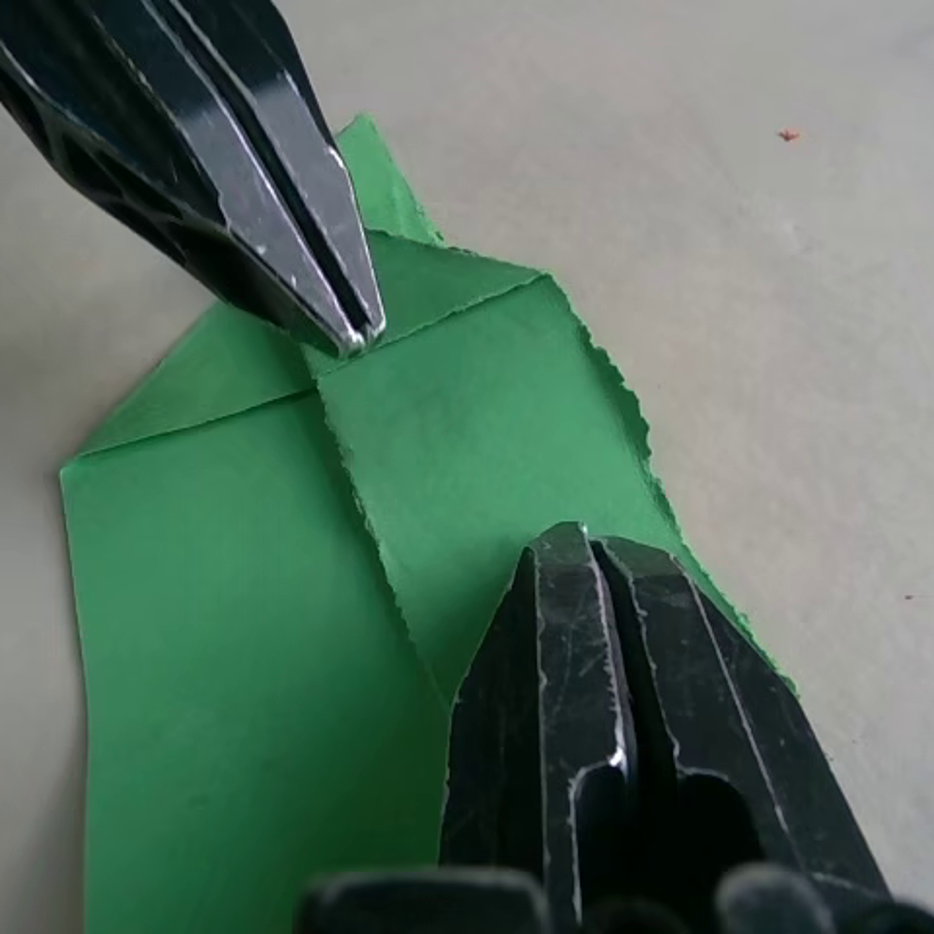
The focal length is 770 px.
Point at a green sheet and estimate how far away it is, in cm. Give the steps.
Pixel: (300, 526)
Edge pixels: (88, 846), (564, 298)
Size in pixels = sqrt((564 - 88)**2 + (846 - 298)**2) = 726 px
Physical size ~ 10.7 cm
Distance from the camera = focal length * physical size / size in pixels = 770 * 10.7 / 726 = 11.3 cm
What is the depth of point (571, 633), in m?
0.07
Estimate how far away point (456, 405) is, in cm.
12.4
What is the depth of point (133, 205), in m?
0.09
